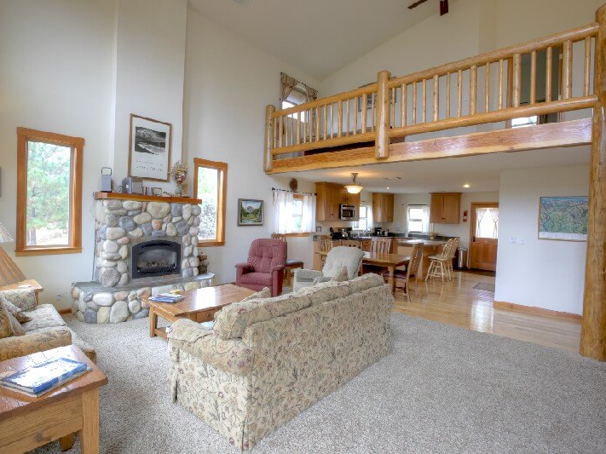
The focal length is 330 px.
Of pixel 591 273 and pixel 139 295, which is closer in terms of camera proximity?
pixel 591 273

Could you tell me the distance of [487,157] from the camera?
4.44 m

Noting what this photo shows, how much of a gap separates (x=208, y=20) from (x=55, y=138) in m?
3.32

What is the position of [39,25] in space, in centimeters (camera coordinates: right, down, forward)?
(-325, -248, 399)

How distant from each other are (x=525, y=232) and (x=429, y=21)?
448cm

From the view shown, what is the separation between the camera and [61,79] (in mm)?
4184

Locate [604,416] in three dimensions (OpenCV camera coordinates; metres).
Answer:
(2.25, 1.42, 2.53)

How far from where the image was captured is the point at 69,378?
1.57 metres

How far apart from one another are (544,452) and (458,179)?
5668mm

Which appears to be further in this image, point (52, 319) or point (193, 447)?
point (52, 319)

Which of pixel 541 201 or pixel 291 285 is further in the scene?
pixel 291 285

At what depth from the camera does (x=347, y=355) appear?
111 inches

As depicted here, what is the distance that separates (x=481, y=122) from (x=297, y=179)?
4359 mm

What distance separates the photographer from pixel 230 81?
616cm

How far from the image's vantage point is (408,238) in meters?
10.3

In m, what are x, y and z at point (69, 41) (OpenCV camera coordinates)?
(-3.04, -2.42, 4.23)

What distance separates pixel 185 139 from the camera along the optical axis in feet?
18.1

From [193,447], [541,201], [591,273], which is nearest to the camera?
[193,447]

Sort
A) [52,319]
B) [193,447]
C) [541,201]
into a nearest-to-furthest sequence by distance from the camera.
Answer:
[193,447] < [52,319] < [541,201]

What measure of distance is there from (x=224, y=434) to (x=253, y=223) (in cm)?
483

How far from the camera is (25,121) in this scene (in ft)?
12.9

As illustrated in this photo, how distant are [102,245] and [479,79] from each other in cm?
669

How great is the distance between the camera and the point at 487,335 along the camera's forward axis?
13.8 feet
